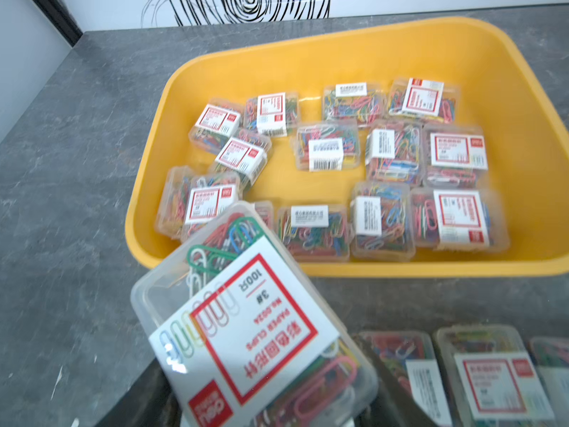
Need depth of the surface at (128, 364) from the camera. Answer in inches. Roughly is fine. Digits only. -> 9
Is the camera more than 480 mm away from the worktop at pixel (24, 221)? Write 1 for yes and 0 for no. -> 0
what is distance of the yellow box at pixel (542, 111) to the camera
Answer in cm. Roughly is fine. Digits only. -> 20
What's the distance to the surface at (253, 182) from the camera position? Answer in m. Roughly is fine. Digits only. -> 0.27
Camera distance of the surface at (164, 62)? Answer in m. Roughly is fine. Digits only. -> 0.41
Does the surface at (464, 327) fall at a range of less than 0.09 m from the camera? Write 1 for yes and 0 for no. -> 0
